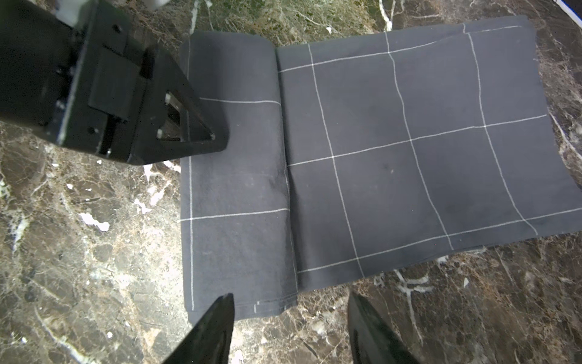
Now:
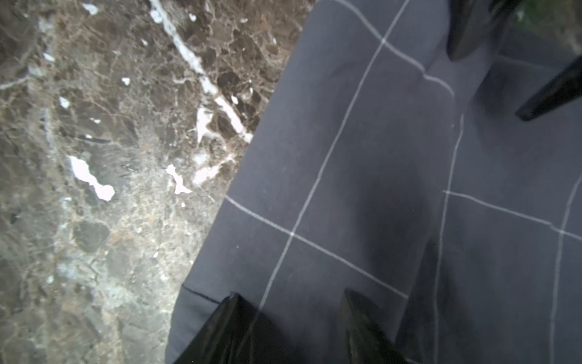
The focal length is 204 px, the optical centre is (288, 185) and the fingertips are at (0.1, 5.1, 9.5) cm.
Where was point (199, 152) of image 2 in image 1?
[150, 186]
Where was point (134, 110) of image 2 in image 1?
[108, 176]
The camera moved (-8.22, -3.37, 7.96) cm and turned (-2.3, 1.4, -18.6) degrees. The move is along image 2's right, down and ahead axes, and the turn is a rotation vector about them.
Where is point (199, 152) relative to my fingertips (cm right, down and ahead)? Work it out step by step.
Same point in image 1: (150, 186)
Lens distortion: small
Without the rotation = (150, 186) rotated by (2.3, -1.4, 18.6) degrees = (150, 132)
Disparity in x = 150 − 199 = -49 px
Pixels from centre = 150 − 288 = -138 px
Depth = (focal length × move right − pixels from centre × move ahead) ÷ disparity = (204 × (-8.22) − (-138) × 7.96) ÷ (-49) = (-1676.88 − (-1098.48)) ÷ (-49) = -578.4 ÷ (-49) = 11.8 cm
Right of the camera = (x − centre x) × depth ÷ focal length = (199 − 288) × 11.8 ÷ 204 = -5.1 cm
Down from the camera = (y − centre y) × depth ÷ focal length = (152 − 185) × 11.8 ÷ 204 = -1.9 cm
Offset = (right, down, depth) − fingertips = (-5.1, -1.9, 11.8) − (0.1, 5.1, 9.5) = (-5.2, -7.0, 2.3) cm
Between the fingers? no
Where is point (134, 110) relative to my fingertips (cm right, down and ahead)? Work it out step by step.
Same point in image 1: (108, 176)
Lens distortion: small
Without the rotation = (108, 176) rotated by (2.3, -1.4, 18.6) degrees = (112, 108)
Disparity in x = 112 − 134 = -22 px
Pixels from centre = 112 − 288 = -176 px
Depth = (focal length × move right − pixels from centre × move ahead) ÷ disparity = (204 × (-8.22) − (-176) × 7.96) ÷ (-22) = (-1676.88 − (-1400.96)) ÷ (-22) = -275.92 ÷ (-22) = 12.5 cm
Right of the camera ≈ -9.4 cm
Down from the camera ≈ -4.3 cm
Offset = (right, down, depth) − fingertips = (-9.4, -4.3, 12.5) − (0.1, 5.1, 9.5) = (-9.5, -9.4, 3.0) cm
Between the fingers? no
